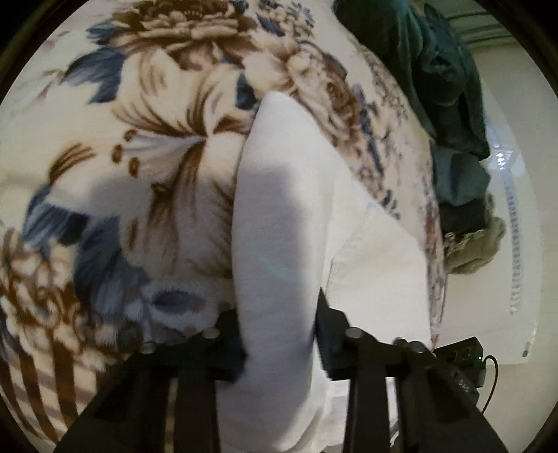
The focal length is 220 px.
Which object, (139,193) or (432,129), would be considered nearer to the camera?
(139,193)

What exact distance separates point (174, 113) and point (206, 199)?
65mm

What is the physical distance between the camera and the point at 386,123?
323 millimetres

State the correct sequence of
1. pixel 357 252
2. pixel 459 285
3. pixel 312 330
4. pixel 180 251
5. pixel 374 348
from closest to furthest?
pixel 374 348
pixel 312 330
pixel 180 251
pixel 357 252
pixel 459 285

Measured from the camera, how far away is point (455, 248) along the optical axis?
585 millimetres

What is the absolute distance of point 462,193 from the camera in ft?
1.648

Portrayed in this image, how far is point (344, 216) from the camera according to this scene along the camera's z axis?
0.187m

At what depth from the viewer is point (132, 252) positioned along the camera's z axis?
0.100 metres

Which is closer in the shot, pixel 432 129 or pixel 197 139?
pixel 197 139

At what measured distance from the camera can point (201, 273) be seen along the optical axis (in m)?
0.126

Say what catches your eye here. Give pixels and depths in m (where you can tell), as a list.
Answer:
- floral blanket (140, 139): 0.101 m
- white pants (296, 216): 0.120 m
- olive garment (471, 251)

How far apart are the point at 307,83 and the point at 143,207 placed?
0.212 meters

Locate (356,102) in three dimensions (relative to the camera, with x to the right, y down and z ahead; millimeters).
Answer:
(112, -195, 262)

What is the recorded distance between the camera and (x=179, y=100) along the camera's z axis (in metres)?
0.115

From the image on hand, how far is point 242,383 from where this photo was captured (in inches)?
3.09

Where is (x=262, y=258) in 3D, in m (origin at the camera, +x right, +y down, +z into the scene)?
(-0.009, 0.012, 0.107)

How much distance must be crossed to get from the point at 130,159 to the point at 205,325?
11.4cm
